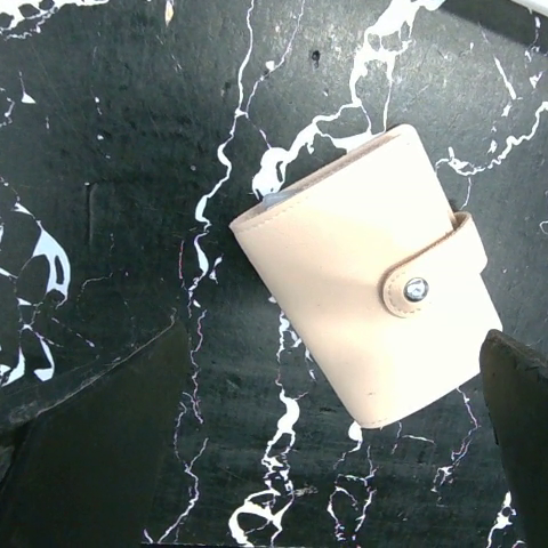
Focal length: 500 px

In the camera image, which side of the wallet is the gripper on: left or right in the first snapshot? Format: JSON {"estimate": "left"}
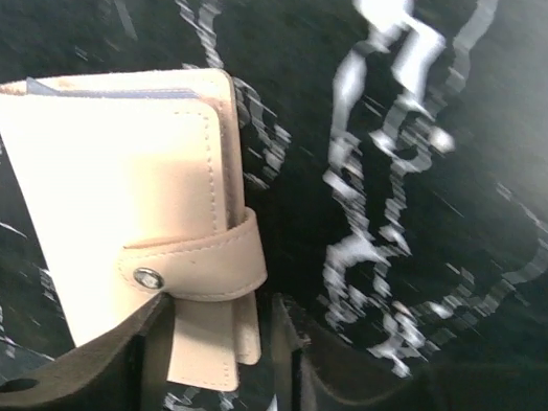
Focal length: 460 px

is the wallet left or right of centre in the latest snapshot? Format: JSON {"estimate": "left"}
